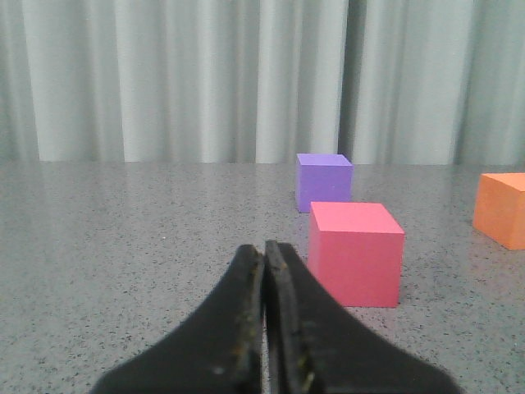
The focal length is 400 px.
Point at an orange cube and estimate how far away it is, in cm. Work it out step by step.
Location: (500, 201)
Edge pixels: (499, 173), (499, 242)
Span in the image = 242 - 173 = 69 px
Physical span ≈ 7.1 cm
Depth = focal length * physical span / span in the image = 400 * 7.1 / 69 = 41.2 cm
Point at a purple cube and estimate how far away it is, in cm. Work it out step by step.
Location: (323, 176)
Edge pixels: (296, 182), (350, 184)
Span in the image = sqrt((350 - 296)^2 + (184 - 182)^2) = 54 px
Physical span ≈ 6.4 cm
Depth = focal length * physical span / span in the image = 400 * 6.4 / 54 = 47.4 cm
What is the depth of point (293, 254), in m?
0.103
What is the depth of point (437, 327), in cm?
28.4
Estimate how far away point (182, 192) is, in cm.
55.1
